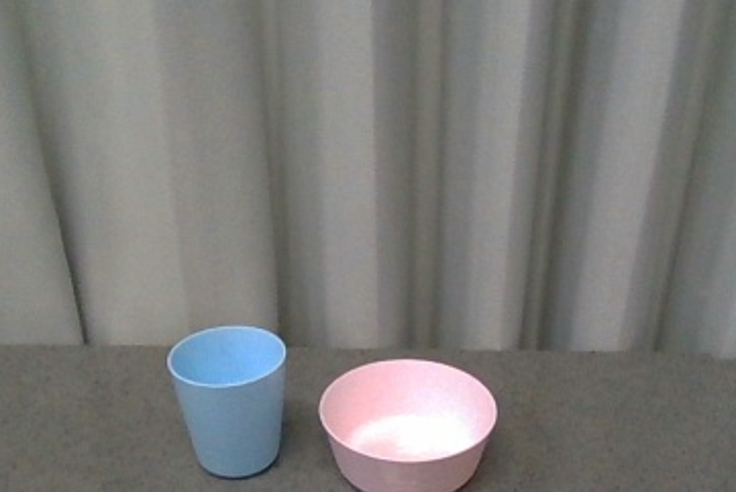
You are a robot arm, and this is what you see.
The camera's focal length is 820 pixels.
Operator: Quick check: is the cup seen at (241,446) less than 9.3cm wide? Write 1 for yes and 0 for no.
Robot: 1
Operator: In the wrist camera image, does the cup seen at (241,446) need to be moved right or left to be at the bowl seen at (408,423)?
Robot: Right.
